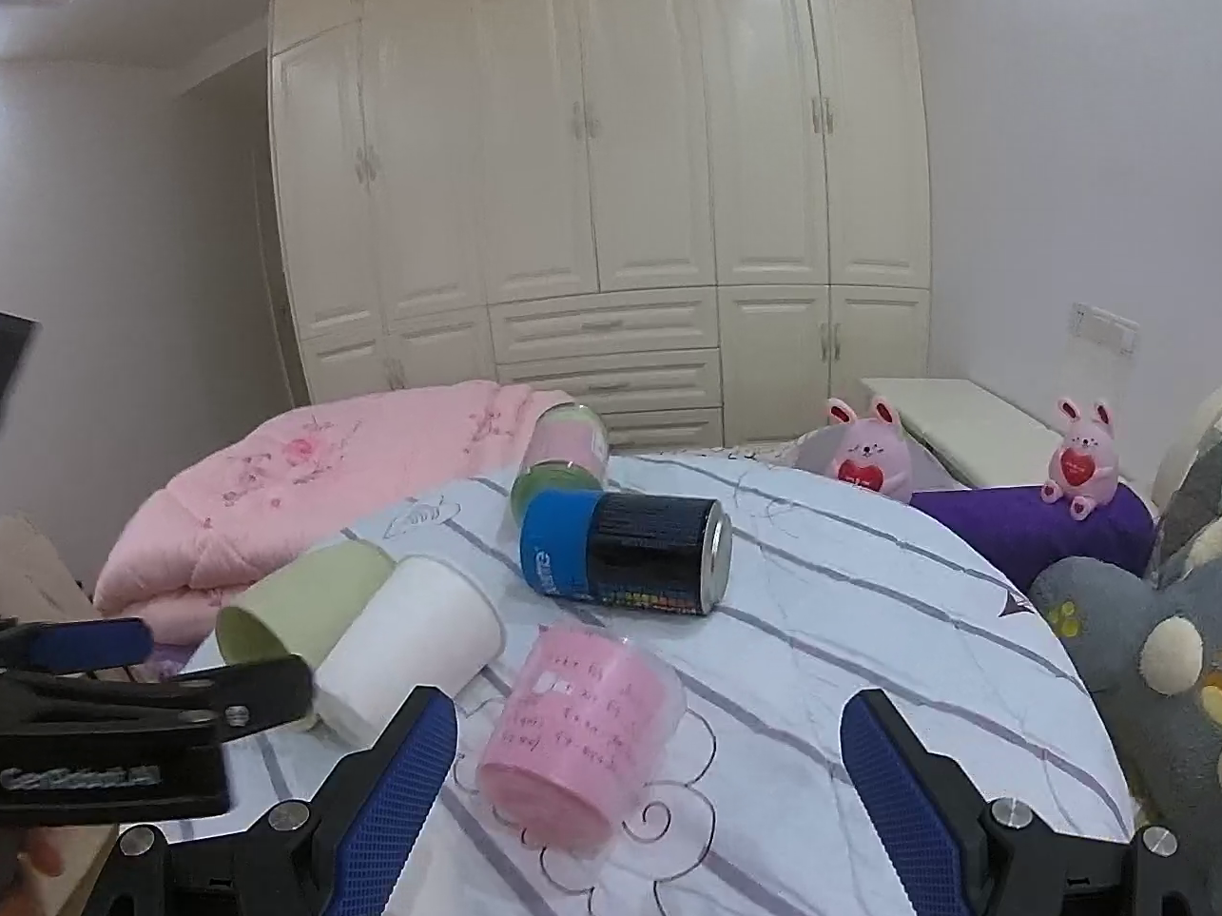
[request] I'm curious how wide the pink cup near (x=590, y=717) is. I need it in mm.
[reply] Maybe 59 mm.
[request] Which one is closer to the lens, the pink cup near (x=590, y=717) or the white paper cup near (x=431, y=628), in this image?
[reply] Looks like the pink cup.
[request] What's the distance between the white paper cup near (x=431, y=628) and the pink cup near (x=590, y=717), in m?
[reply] Just about 0.097 m.
